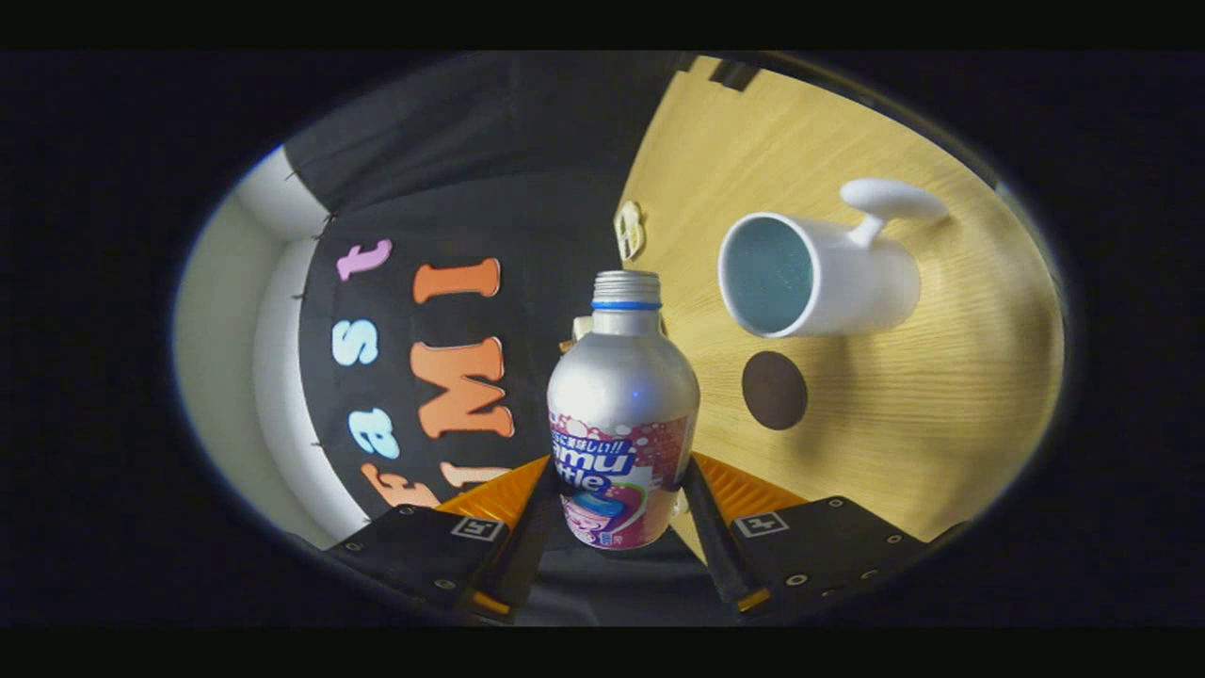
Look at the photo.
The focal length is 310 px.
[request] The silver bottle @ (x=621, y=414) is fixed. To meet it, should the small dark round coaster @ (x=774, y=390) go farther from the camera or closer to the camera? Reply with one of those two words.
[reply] closer
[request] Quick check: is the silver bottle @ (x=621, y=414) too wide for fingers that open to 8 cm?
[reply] nope
